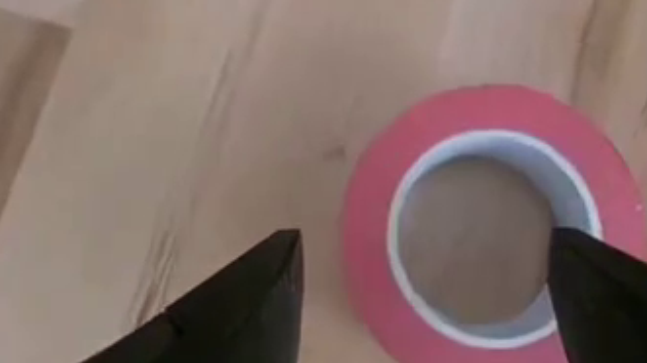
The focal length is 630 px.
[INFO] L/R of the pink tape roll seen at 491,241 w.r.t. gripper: Right
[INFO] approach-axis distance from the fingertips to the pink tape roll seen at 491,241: 37 millimeters
